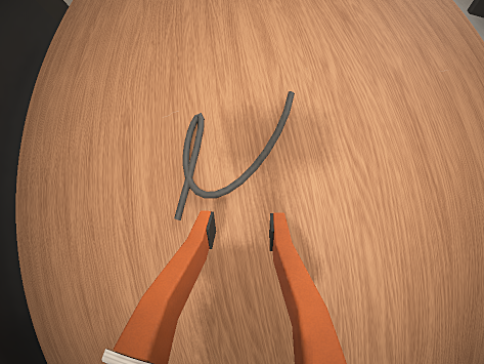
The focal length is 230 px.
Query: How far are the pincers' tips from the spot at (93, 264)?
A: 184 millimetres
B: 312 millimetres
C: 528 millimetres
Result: A
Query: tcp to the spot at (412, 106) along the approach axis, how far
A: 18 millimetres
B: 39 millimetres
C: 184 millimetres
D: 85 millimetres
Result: D
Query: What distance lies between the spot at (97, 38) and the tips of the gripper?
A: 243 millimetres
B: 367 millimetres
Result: B
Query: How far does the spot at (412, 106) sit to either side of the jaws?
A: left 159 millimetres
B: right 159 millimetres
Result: B
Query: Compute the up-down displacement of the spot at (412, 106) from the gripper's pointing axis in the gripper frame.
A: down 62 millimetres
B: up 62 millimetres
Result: B
